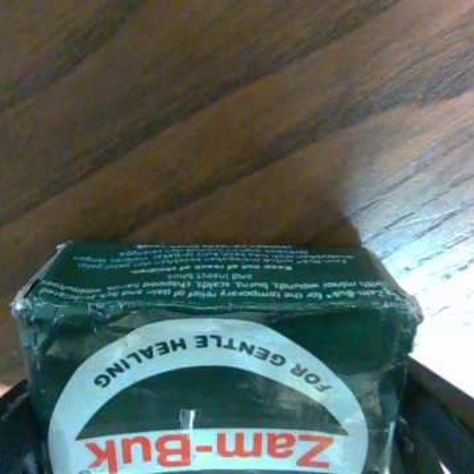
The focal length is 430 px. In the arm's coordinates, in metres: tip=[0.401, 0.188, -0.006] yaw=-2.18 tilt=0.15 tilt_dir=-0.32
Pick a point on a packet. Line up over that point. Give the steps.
Packet: at (216, 353)
Going straight down, the gripper lands at: (207, 391)
Gap right in the picture ≈ 0.003 m
Gap up in the picture ≈ 0.024 m
Picture right, in the arm's axes = (cos(yaw), sin(yaw)) = (cos(-2.18), sin(-2.18)) = (-0.572, -0.820)
Picture up, in the arm's axes = (-sin(yaw), cos(yaw)) = (0.820, -0.572)
Move = gap right × picture right + gap up × picture up = 0.003 × (-0.572, -0.820) + 0.024 × (0.820, -0.572) = (0.018, -0.016) m
Target = tip + move = (0.401, 0.188) + (0.018, -0.016) = (0.419, 0.172) m
Distance to move = √(0.018² + (-0.016)²) = 0.024 m
Lined up before moving (within 0.02 m)? 0.024 ≥ 0.02, so no
